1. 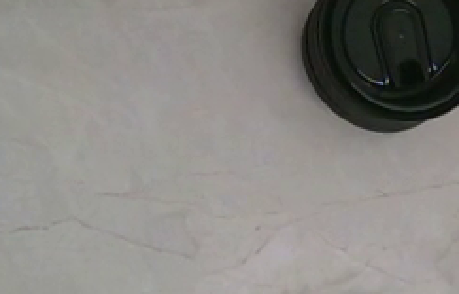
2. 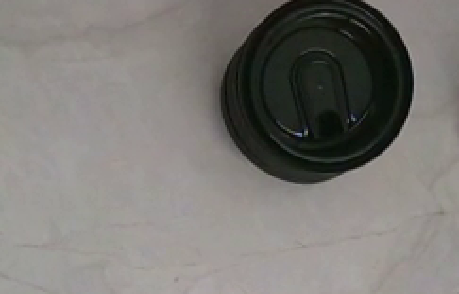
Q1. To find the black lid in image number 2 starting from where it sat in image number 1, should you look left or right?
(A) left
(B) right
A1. A

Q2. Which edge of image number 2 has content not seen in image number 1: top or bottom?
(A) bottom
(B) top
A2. B

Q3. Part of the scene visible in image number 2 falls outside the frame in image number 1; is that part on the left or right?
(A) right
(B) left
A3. A

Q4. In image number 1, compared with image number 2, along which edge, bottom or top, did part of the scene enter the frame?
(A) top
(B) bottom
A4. B

